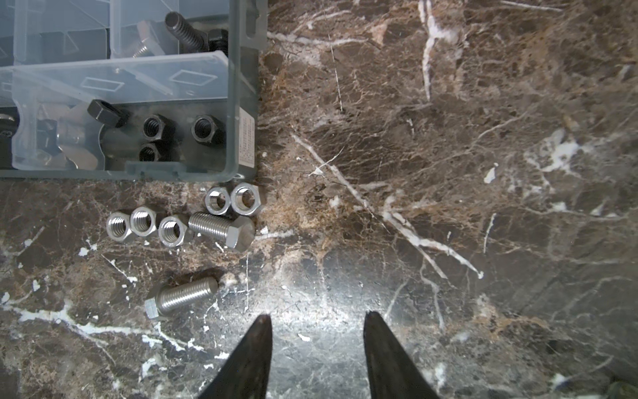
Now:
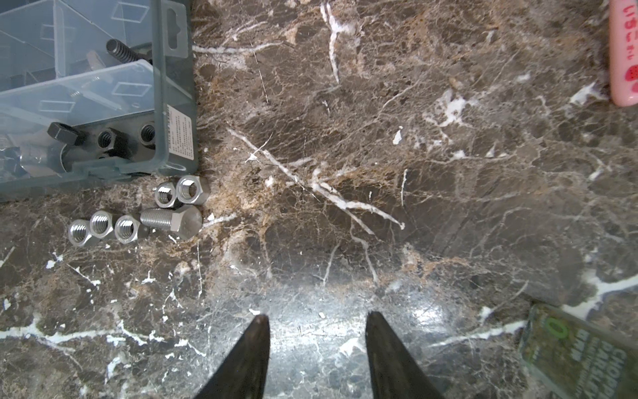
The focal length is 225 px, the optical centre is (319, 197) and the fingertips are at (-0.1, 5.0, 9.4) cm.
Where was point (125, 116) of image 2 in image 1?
[173, 102]
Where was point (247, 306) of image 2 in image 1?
[297, 330]
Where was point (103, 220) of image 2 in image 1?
[145, 217]
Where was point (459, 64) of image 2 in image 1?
[578, 100]
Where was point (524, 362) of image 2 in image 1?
out of view
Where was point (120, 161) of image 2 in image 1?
[181, 167]
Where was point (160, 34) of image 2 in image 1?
[237, 17]
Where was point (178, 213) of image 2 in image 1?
[236, 228]
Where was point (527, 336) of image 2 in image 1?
out of view
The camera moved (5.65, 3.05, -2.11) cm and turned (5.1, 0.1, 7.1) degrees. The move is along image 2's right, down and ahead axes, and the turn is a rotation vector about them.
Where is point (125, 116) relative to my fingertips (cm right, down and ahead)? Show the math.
Same point in image 1: (173, 102)
Lens distortion: small
With the camera's turn undone = (173, 102) rotated by (-5.1, -0.1, -7.1) degrees = (168, 143)
Parallax in x = 168 - 125 = 43 px
Pixels from centre = 168 - 319 = -151 px
Depth = (focal length * move right - pixels from centre * move ahead) / parallax = (225 * 5.65 - (-151) * (-2.11)) / 43 = (1271.25 - 318.61) / 43 = 952.64 / 43 = 22.2 cm
Right of the camera: about -19.3 cm
Down from the camera: about -7.5 cm
Offset = (right, down, depth) - fingertips = (-19.3, -7.5, 22.2) - (-0.1, 5.0, 9.4) = (-19.2, -12.5, 12.8) cm
Between the fingers? no
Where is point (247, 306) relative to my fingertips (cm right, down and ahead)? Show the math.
Same point in image 1: (297, 330)
Lens distortion: small
With the camera's turn undone = (297, 330) rotated by (-5.1, -0.1, -7.1) degrees = (314, 360)
Parallax in x = 314 - 247 = 67 px
Pixels from centre = 314 - 319 = -5 px
Depth = (focal length * move right - pixels from centre * move ahead) / parallax = (225 * 5.65 - (-5) * (-2.11)) / 67 = (1271.25 - 10.55) / 67 = 1260.7 / 67 = 18.8 cm
Right of the camera: about -6.0 cm
Down from the camera: about 8.5 cm
Offset = (right, down, depth) - fingertips = (-6.0, 8.5, 18.8) - (-0.1, 5.0, 9.4) = (-5.9, 3.5, 9.4) cm
Between the fingers? no
